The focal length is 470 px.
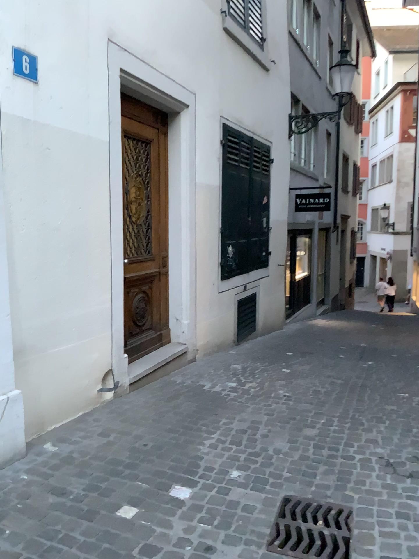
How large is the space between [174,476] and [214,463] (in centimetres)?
29

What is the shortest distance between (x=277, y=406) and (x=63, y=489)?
1986 millimetres

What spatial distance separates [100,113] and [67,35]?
576 millimetres

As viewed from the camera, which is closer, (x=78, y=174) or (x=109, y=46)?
(x=78, y=174)

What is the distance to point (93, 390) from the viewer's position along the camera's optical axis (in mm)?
3697

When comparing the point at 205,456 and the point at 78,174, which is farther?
the point at 78,174

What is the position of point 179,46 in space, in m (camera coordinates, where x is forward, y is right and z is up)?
(4.52, -0.29, 2.20)

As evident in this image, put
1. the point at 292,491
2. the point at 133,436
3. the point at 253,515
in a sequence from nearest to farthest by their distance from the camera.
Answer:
1. the point at 253,515
2. the point at 292,491
3. the point at 133,436

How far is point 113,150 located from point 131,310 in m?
1.56

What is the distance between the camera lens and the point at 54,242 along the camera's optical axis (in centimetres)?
314

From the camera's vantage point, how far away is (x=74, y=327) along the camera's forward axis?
3412 millimetres

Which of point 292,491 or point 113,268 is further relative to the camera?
point 113,268

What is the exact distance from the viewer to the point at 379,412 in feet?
12.8

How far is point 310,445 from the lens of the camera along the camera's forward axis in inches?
126

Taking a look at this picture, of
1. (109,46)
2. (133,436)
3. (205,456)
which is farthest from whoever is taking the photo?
(109,46)

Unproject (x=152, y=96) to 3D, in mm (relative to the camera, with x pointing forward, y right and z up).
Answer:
(4395, -526, 1668)

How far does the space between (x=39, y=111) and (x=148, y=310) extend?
7.93 ft

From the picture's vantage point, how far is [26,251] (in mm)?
2887

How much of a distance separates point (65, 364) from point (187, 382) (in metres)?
1.51

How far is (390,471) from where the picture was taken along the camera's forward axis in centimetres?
283

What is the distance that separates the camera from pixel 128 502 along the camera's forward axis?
2.44m

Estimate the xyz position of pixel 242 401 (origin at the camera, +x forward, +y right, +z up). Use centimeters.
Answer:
(403, 29, -111)

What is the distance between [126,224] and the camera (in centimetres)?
439
